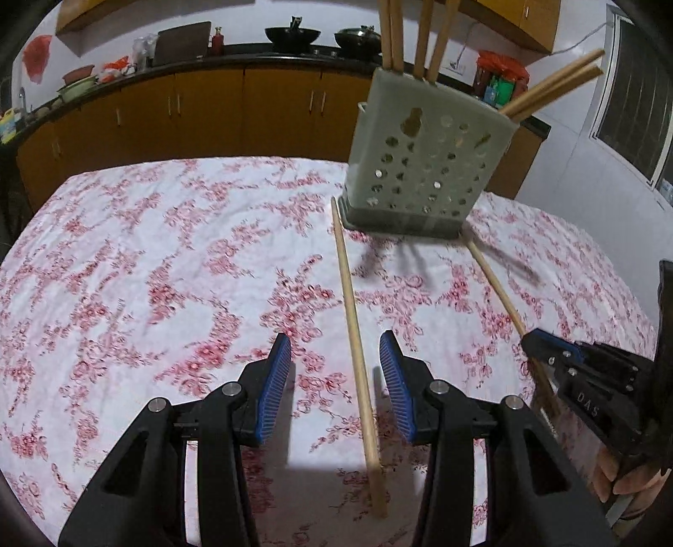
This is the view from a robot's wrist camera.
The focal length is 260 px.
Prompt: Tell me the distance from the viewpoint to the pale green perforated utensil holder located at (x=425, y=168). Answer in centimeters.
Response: 20

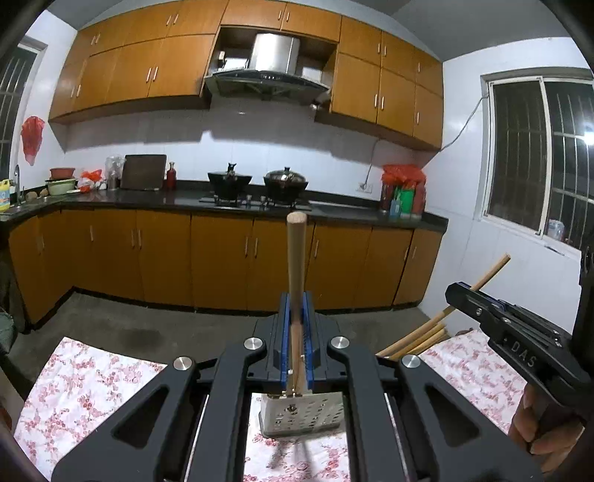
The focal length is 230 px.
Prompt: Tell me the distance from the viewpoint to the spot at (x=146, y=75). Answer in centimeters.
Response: 104

